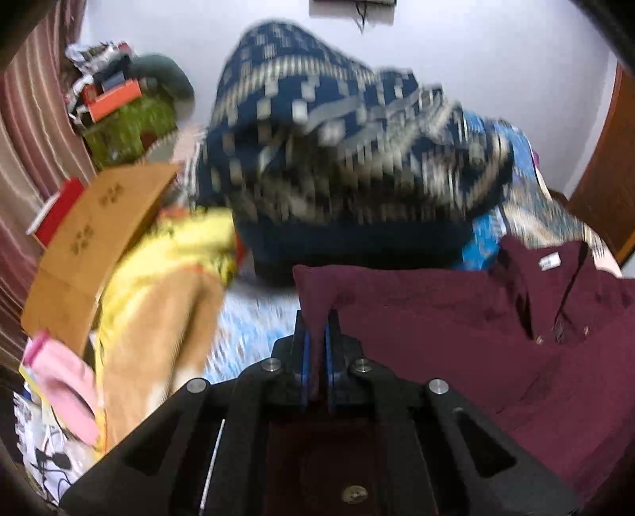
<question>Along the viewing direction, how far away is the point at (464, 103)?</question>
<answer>103.8 cm</answer>
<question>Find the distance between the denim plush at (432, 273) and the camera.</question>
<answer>can't see any denim plush</answer>
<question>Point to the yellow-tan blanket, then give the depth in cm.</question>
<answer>(158, 297), 18.6 cm</answer>
